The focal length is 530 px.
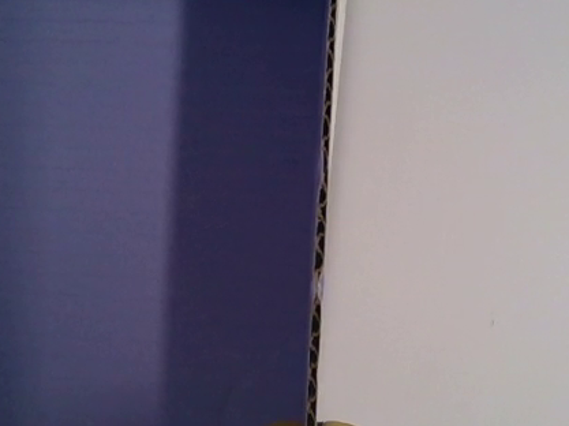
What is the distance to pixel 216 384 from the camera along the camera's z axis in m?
0.146

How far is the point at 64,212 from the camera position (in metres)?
0.152

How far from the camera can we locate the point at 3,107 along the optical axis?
0.506 ft

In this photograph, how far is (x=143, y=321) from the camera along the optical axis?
14.9cm

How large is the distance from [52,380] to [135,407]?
0.080 ft

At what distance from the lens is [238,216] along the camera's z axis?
0.490 feet

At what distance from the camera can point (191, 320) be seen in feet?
0.486

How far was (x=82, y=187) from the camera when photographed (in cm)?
15.2

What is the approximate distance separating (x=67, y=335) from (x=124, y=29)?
8.7cm

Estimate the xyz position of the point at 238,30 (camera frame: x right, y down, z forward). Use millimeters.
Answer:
(-13, -50, 152)

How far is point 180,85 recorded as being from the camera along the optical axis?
0.504ft

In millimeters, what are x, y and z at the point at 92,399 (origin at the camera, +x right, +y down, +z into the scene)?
(-53, 52, 147)

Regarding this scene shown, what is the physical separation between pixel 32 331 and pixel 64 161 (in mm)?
48

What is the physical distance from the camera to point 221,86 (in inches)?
6.00

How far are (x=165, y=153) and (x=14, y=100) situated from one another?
1.75 inches

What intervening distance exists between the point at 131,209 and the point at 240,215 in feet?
0.101

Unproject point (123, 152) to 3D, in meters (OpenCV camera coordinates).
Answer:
(-0.045, -0.017, 0.153)

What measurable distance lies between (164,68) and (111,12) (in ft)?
0.072
